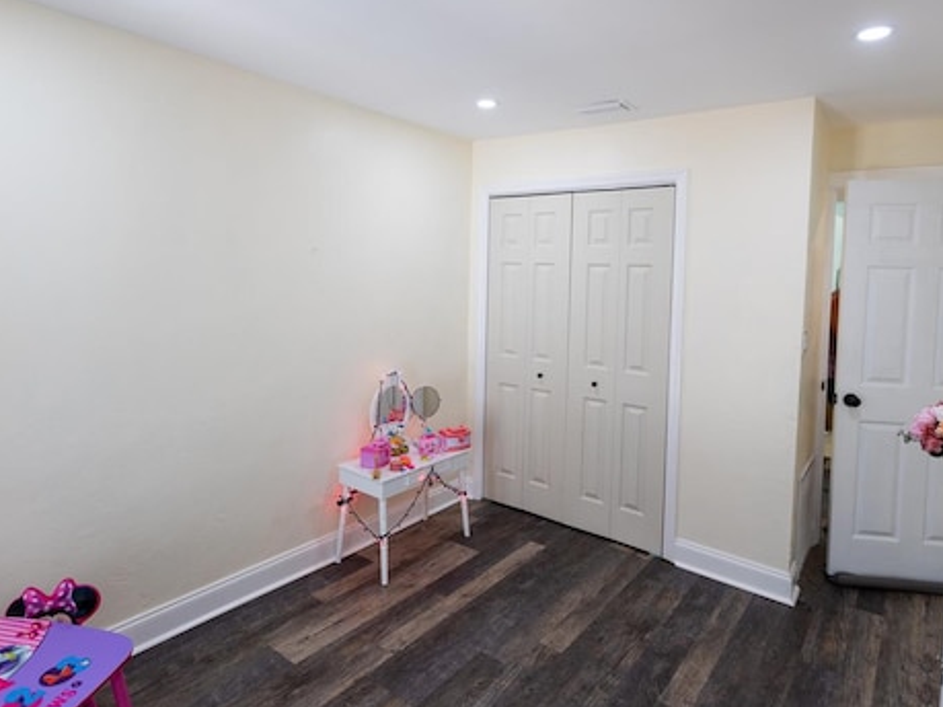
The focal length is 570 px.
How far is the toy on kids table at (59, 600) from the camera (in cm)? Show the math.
Edges: (12, 599), (99, 609)
True span ~ 28.5 cm
Span in pixels = sqrt((99 - 12)**2 + (609 - 599)**2) = 88 px
Depth = focal length * true span / span in pixels = 570 * 28.5 / 88 = 184.6 cm
